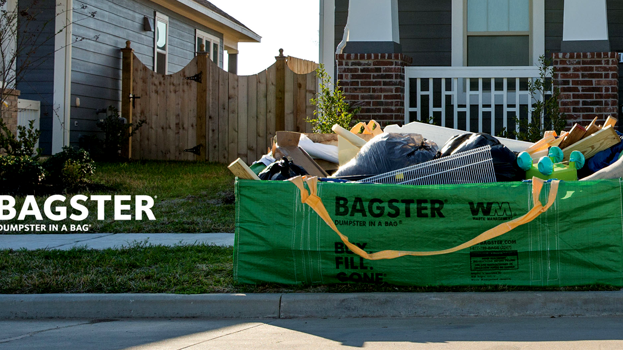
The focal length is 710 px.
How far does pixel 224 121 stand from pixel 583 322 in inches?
425

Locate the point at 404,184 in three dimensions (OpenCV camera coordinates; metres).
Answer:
(0.72, 0.07, 5.48)

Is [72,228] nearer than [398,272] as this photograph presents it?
No

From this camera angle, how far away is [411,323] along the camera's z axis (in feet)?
15.5

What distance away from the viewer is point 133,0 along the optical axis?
16.6 m

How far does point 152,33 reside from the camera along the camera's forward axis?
17624 millimetres

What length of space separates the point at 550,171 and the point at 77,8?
11523 millimetres

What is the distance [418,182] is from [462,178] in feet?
1.11

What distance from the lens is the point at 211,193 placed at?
9766 mm

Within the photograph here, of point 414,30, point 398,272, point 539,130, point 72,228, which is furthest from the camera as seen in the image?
point 414,30

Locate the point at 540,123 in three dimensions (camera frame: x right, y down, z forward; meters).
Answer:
(3.13, -0.71, 9.62)

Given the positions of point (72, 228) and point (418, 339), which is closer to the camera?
point (418, 339)

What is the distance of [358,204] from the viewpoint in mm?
5038

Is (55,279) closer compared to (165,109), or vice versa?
(55,279)

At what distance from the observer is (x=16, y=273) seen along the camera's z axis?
5.70m

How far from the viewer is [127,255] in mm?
6228

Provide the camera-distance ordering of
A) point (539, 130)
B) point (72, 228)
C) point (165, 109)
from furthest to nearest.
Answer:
point (165, 109) → point (539, 130) → point (72, 228)

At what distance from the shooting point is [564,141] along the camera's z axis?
6.31 meters

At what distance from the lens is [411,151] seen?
19.1ft

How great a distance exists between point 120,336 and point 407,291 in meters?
2.00

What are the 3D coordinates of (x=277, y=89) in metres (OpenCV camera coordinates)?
(-0.68, -1.71, 14.08)

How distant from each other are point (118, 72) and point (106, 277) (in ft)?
37.3

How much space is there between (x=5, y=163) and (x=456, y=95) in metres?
6.45
